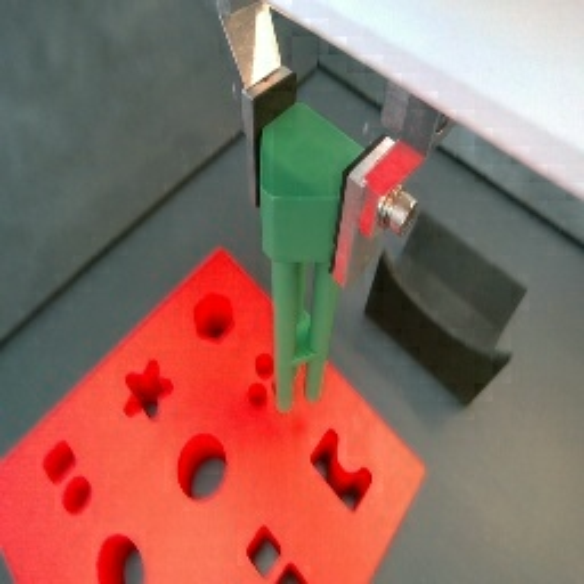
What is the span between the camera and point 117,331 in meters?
0.36

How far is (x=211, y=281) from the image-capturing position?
1.072 feet

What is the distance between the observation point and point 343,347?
1.177 ft

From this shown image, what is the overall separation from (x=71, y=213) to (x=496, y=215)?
0.49 meters

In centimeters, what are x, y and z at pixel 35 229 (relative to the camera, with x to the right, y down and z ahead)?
(-25.0, -4.9, 35.4)

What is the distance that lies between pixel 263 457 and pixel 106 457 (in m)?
0.12

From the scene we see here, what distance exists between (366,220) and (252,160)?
0.178ft

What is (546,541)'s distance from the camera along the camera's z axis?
288 millimetres

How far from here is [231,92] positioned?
477mm

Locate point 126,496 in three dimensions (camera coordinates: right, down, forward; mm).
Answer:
(-112, 106, 249)

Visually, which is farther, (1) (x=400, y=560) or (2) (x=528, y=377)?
(2) (x=528, y=377)

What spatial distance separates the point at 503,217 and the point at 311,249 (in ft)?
1.31

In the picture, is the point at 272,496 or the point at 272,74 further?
the point at 272,496

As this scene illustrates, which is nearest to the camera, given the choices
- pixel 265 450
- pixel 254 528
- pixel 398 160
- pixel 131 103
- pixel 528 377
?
pixel 398 160

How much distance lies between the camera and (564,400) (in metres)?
0.34

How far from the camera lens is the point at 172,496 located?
0.822ft

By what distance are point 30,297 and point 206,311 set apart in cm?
18.7

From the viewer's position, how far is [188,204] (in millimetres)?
437

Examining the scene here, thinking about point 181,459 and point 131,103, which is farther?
point 131,103

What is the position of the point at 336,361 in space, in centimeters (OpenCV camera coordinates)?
(5.1, 5.0, 35.3)

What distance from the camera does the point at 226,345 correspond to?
0.30m

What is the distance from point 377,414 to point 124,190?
32.8 cm

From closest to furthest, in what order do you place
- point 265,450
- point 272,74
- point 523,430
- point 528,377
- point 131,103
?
1. point 272,74
2. point 265,450
3. point 523,430
4. point 528,377
5. point 131,103
